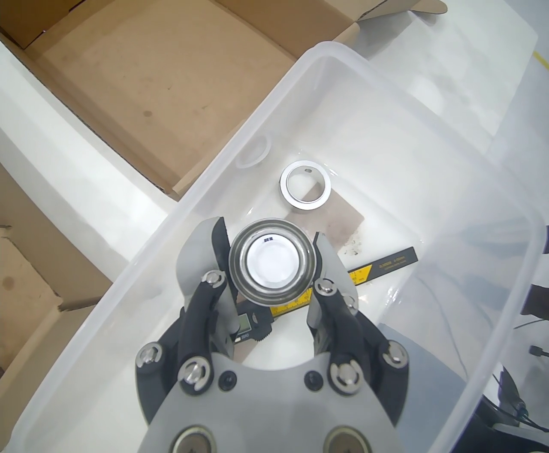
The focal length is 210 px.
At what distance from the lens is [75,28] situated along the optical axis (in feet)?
0.685

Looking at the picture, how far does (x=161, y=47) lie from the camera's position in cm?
21.4

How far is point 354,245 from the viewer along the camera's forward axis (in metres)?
0.208

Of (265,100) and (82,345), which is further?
(265,100)

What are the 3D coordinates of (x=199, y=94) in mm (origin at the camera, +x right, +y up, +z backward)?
(-75, 149, -211)

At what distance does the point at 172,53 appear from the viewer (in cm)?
21.4

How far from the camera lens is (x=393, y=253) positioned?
210 millimetres

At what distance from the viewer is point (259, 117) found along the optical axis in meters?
0.118

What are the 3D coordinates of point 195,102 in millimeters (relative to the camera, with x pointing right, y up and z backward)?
(-78, 139, -210)

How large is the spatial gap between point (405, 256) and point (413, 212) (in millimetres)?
51

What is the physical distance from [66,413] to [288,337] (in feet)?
0.717

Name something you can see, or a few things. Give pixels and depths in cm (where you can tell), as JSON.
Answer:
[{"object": "clear bin", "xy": [420, 117]}, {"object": "caliper", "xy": [385, 263], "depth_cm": 19.8}, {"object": "ring", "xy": [304, 185]}]

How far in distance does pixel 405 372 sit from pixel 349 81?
159 millimetres

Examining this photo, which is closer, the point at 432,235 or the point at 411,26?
the point at 432,235

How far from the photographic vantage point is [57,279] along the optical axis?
12.8cm

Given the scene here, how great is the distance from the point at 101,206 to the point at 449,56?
0.468 m

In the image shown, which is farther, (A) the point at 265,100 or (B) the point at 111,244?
(B) the point at 111,244

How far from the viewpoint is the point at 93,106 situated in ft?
0.656
